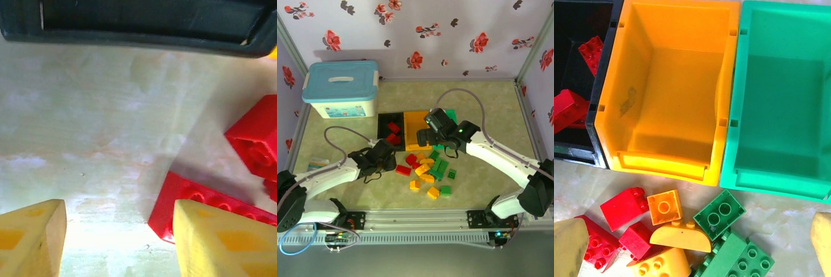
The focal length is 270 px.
State the distance between the gripper fingertips and the black bin near <136, 16>. Tell me briefly. Looks like 69 mm.
Sideways adjustment for the flat red brick near <175, 192>? Answer in a sentence. It comes to 28 mm to the right.
Depth to the flat red brick near <175, 192>, please. Tell me briefly. Depth: 136 mm.
